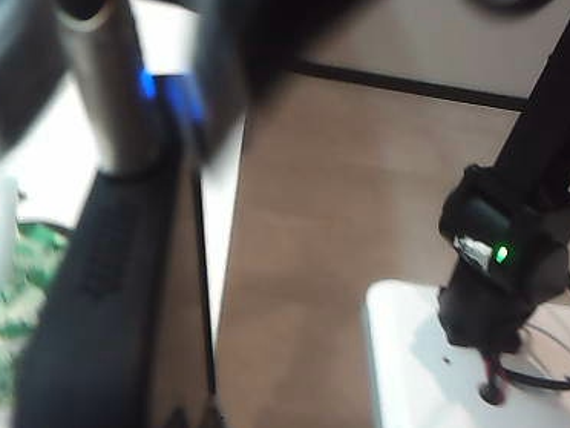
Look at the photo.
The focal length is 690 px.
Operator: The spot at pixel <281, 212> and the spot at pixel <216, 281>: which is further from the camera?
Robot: The spot at pixel <281, 212> is farther.
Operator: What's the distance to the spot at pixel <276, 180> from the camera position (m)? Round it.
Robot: Around 2.0 m.
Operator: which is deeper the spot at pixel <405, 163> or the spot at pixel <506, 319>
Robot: The spot at pixel <405, 163> is farther.
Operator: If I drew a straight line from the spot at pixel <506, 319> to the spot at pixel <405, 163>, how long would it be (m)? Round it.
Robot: Around 1.7 m.
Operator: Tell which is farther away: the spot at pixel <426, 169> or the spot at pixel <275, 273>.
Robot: The spot at pixel <426, 169>, it's more distant.
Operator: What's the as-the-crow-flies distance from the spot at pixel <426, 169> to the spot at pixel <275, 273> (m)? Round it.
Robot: Estimated: 0.7 m.
